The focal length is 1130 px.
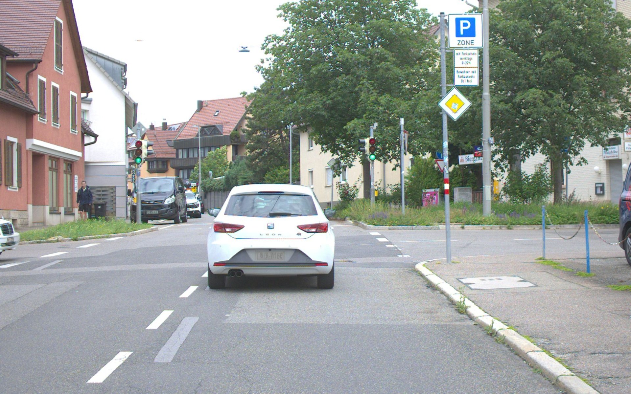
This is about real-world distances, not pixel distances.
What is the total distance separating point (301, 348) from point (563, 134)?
27676mm

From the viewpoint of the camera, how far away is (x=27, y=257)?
23.6 m

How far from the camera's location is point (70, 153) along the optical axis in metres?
44.5

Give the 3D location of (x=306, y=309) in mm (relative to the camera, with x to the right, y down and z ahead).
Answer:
(-83, 1373, 13398)

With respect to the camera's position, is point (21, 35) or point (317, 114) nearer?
point (21, 35)

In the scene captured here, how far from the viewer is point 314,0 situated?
4707 centimetres

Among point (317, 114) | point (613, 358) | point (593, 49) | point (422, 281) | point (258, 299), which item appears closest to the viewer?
point (613, 358)

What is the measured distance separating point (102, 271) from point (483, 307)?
820cm

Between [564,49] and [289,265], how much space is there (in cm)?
2439

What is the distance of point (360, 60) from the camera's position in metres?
45.3

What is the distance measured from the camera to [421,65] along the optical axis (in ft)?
160

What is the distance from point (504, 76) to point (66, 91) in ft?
56.6

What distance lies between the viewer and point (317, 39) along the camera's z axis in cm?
4685

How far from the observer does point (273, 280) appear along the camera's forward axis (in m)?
14.6

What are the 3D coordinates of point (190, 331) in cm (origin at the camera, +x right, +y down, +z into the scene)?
(-123, 138, 1129)

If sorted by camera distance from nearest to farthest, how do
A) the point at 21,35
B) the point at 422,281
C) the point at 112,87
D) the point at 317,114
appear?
the point at 422,281 → the point at 21,35 → the point at 317,114 → the point at 112,87

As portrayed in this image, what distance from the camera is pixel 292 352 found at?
9916 mm

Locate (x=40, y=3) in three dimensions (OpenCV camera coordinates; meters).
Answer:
(-10.48, -7.25, 43.26)

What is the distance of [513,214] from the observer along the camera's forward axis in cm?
3385

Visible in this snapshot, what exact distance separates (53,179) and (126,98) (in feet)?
58.1

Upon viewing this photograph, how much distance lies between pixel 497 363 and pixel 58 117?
35298 millimetres

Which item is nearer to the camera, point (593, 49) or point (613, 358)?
point (613, 358)

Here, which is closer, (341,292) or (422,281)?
(341,292)
